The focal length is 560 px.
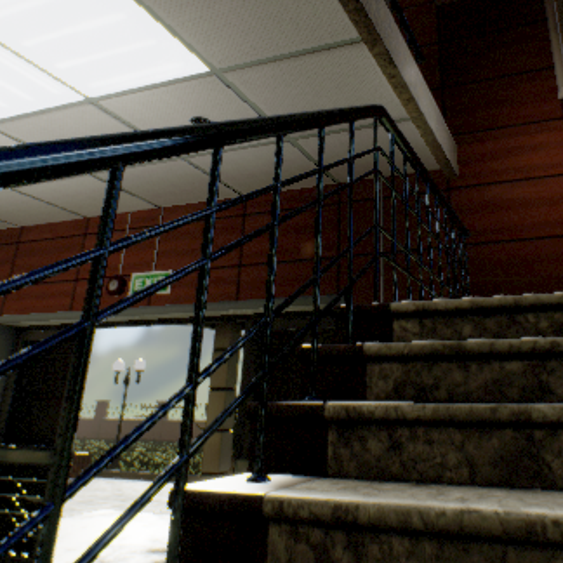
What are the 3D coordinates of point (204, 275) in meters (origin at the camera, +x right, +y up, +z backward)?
(-0.16, 0.03, -1.26)

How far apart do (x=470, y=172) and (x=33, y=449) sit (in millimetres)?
5015

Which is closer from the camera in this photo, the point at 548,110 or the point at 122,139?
the point at 122,139

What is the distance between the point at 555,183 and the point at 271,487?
373cm

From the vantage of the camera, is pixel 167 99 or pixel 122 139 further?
pixel 167 99

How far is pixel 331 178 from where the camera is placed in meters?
4.94

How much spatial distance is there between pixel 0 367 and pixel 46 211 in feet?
19.3

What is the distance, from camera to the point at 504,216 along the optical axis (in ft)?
14.0

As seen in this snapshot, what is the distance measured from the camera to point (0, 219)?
6724mm

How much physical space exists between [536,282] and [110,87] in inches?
131

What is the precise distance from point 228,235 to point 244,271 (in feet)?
1.41

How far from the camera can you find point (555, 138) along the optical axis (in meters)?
4.17

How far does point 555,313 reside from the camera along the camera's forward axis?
6.00ft

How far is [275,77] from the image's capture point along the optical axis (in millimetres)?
3330

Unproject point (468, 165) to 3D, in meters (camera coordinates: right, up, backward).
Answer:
(1.59, 0.99, -4.48)

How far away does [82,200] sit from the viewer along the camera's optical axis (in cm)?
588

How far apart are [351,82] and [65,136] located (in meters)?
2.35

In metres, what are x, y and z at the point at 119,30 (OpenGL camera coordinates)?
(-0.89, 1.39, -2.99)

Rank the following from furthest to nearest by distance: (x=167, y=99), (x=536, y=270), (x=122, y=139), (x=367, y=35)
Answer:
(x=536, y=270) → (x=167, y=99) → (x=367, y=35) → (x=122, y=139)

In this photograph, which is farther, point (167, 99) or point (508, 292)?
point (508, 292)

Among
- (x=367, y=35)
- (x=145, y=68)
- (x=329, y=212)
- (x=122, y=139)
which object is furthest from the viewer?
(x=329, y=212)

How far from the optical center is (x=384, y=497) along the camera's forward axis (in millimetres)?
1174

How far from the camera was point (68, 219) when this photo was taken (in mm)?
6555
